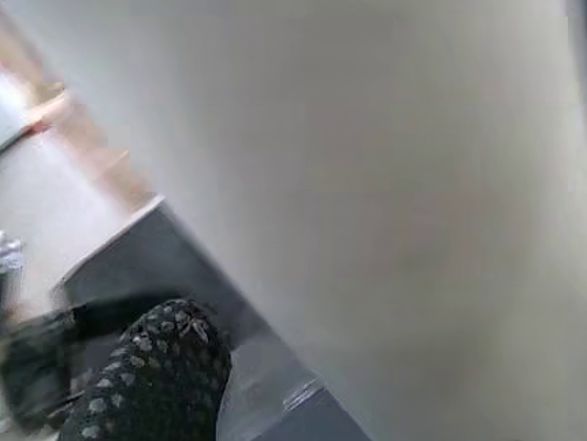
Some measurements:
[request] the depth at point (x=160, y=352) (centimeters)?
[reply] roughly 8.1 centimeters
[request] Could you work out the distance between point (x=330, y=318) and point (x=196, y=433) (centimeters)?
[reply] roughly 3.2 centimeters
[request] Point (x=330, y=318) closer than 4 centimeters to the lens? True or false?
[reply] false
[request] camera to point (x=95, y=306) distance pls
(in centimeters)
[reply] roughly 27.9 centimeters
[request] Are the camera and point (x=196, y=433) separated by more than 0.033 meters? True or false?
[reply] true
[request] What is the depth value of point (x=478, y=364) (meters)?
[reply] roughly 0.059 meters
